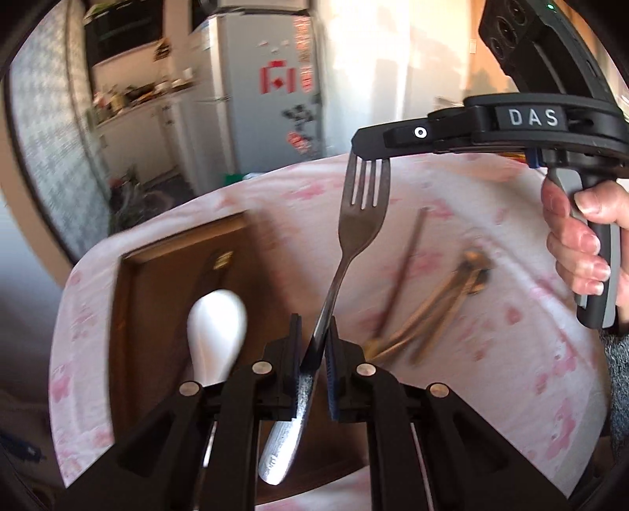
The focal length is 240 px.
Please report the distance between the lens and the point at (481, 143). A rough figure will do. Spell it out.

sixty-six millimetres

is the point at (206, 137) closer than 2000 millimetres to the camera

yes

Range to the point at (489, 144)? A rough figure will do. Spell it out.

sixty-five millimetres

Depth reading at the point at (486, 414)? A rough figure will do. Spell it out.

one hundred thirty millimetres

